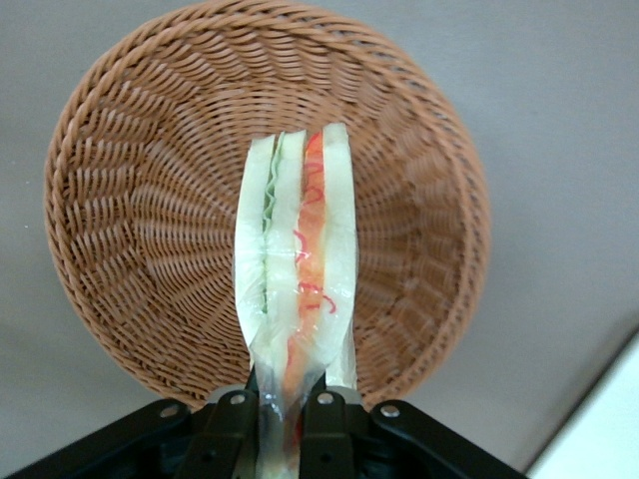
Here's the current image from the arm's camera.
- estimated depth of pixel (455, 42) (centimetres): 25.4
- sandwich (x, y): (299, 278)
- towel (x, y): Can't see any towel.
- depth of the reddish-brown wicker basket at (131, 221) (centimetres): 30.2
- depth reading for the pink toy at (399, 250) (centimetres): Not visible.
